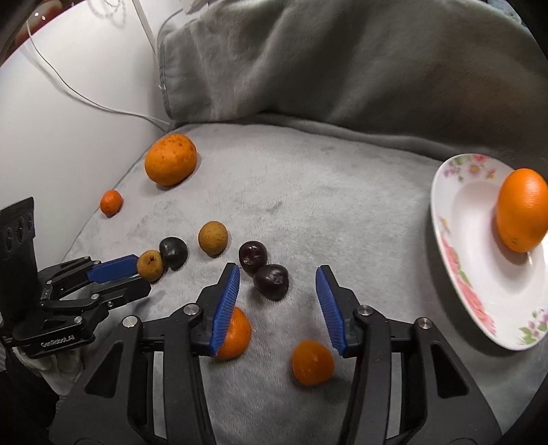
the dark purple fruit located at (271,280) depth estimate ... 12.7 cm.
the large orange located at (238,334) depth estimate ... 10.7 cm.
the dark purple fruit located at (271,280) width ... 2.3 cm.
